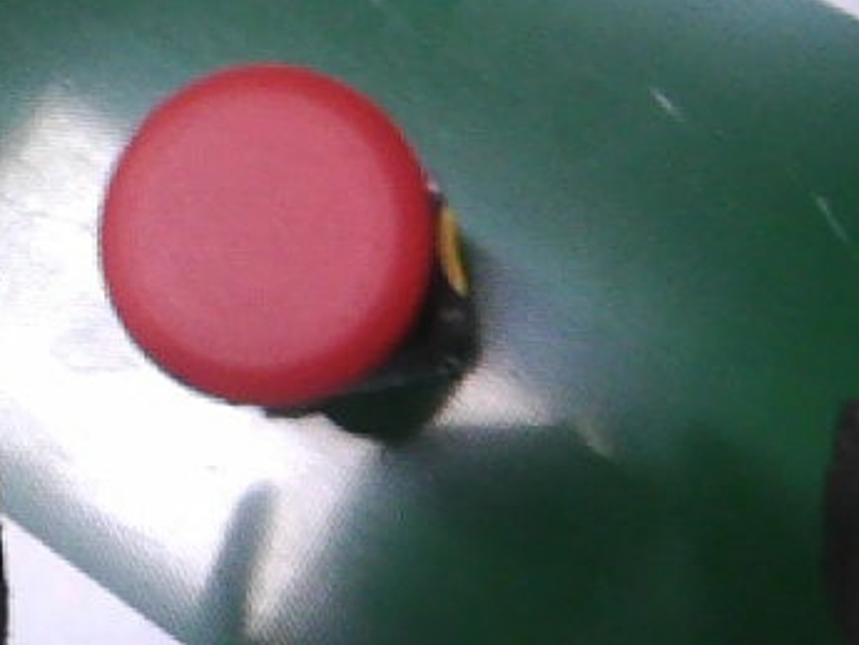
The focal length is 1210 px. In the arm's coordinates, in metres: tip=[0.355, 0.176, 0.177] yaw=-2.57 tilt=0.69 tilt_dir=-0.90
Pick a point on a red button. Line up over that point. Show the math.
Red button: pixel (267, 207)
Spot straight below the gripper: (463, 541)
Error right in the picture ~ -0.014 m
Error up in the picture ~ 0.029 m
Picture right, in the arm's axes = (cos(yaw), sin(yaw)) = (cos(-2.57), sin(-2.57)) = (-0.841, -0.541)
Picture up, in the arm's axes = (-sin(yaw), cos(yaw)) = (0.541, -0.841)
Move = error right * picture right + error up * picture up = -0.014 * (-0.841, -0.541) + 0.029 * (0.541, -0.841) = (0.027, -0.017) m
Target = tip + move = (0.355, 0.176) + (0.027, -0.017) = (0.382, 0.159) m
Length of the move = sqrt(0.027**2 + (-0.017)**2) = 0.032 m
Lined up before the move (within 0.02 m)? 0.032 >= 0.02, so no
